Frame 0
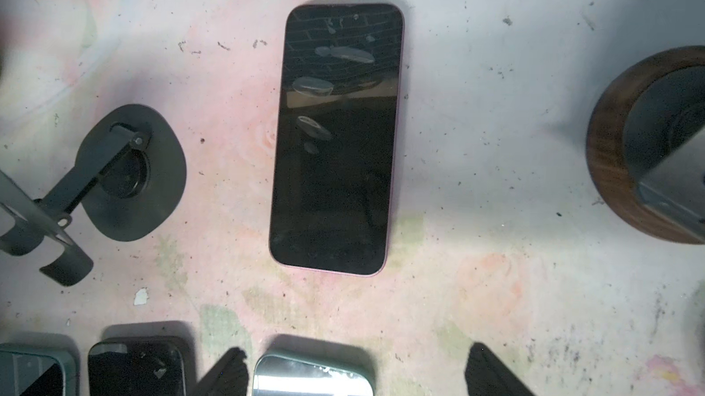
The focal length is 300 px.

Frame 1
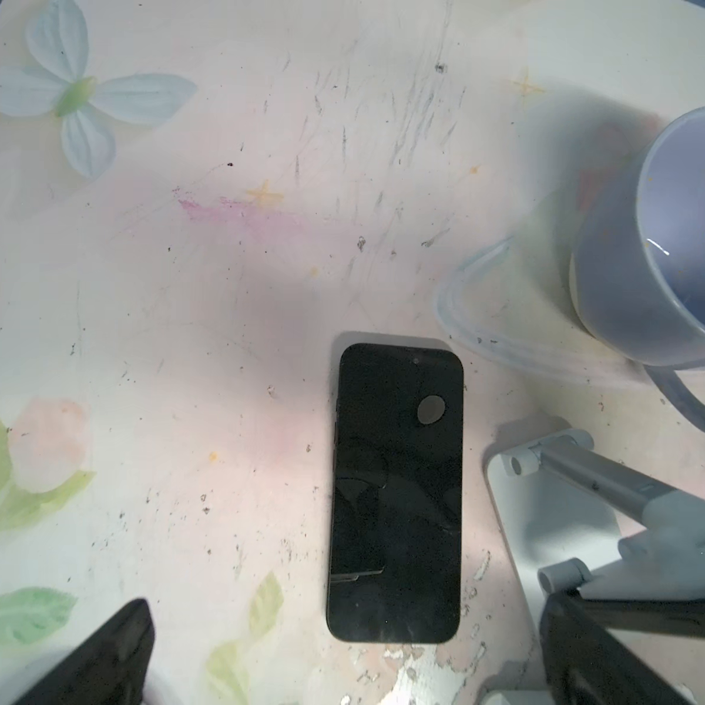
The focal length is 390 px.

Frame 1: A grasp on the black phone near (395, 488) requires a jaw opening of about 73mm.
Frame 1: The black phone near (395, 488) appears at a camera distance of 220mm.
